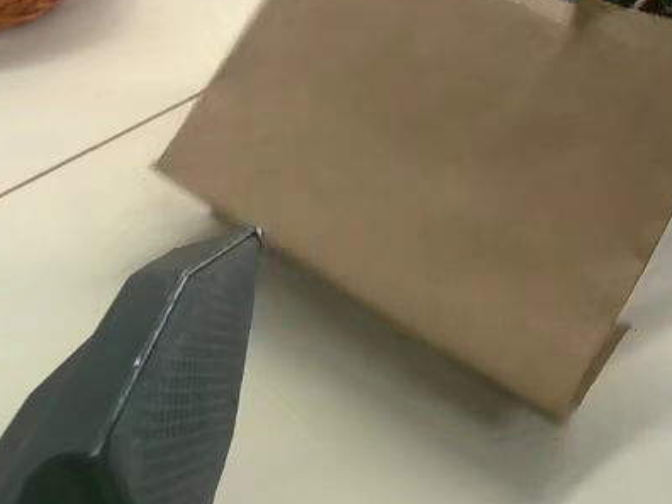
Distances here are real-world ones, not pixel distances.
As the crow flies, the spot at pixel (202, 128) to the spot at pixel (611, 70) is 171 mm.
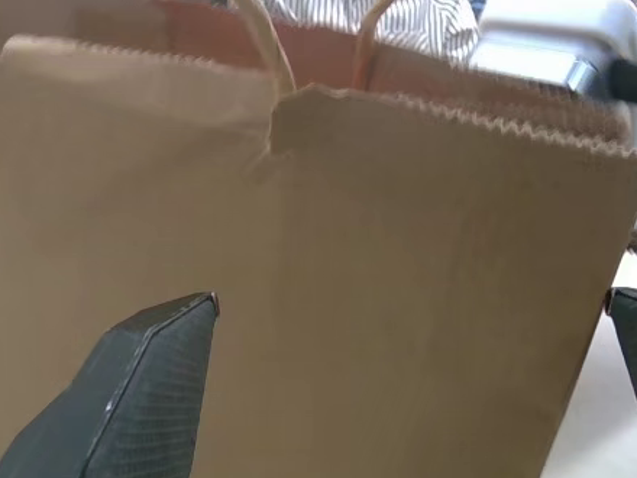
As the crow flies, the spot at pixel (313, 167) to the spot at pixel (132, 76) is 48 mm.
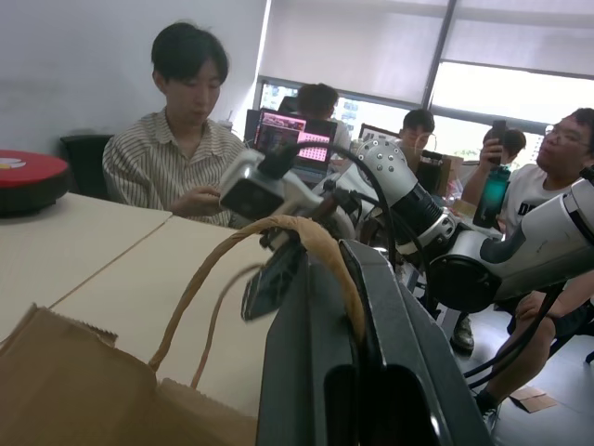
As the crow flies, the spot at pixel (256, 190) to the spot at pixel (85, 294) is 315 mm.
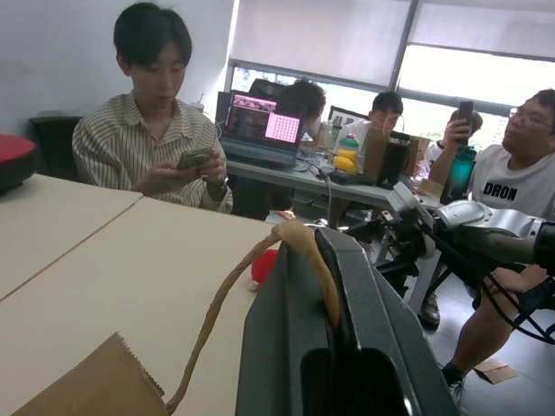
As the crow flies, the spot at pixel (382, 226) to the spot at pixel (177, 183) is 580 mm.
